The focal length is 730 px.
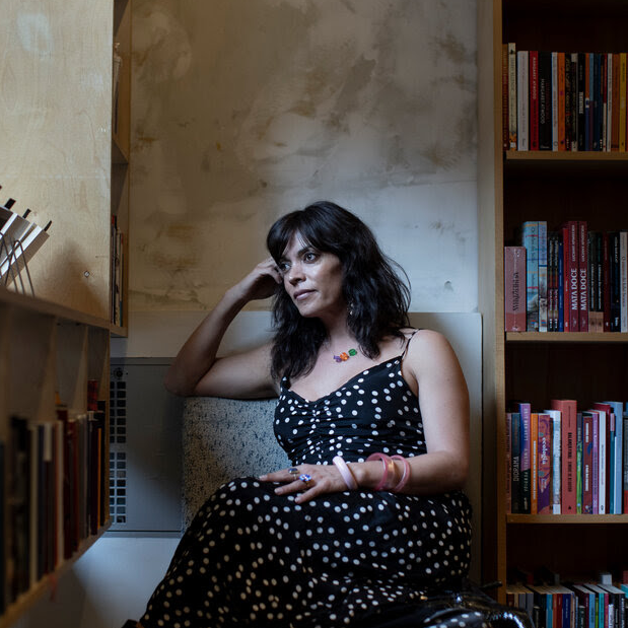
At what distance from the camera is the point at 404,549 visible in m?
1.41

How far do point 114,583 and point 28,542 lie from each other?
1193 mm

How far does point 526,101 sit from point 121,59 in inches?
41.2

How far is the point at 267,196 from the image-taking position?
2125mm

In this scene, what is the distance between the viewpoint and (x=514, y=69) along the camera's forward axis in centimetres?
188

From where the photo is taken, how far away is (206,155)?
2.13 metres

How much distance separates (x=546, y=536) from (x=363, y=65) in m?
1.45

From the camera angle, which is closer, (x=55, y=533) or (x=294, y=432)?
(x=55, y=533)

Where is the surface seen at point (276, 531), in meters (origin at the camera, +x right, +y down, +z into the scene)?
(-0.07, 0.40, 1.34)

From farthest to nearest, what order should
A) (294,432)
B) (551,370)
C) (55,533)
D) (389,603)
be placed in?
1. (551,370)
2. (294,432)
3. (389,603)
4. (55,533)

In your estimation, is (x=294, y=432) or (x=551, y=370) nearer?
(x=294, y=432)

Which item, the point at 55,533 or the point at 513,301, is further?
the point at 513,301

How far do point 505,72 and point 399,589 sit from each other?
4.26 ft

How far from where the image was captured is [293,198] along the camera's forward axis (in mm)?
2125

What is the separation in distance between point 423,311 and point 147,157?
921mm

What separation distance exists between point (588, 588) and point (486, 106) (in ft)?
4.30

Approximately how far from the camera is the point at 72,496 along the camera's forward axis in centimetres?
122

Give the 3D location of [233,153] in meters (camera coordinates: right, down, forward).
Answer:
(-0.23, -0.47, 2.13)

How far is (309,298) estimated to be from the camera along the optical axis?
1.75 meters

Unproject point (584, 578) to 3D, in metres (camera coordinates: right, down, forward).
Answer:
(0.77, 0.75, 2.07)

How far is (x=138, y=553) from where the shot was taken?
6.62ft

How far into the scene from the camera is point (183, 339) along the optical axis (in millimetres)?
2046

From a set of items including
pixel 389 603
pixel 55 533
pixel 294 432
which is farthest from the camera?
pixel 294 432
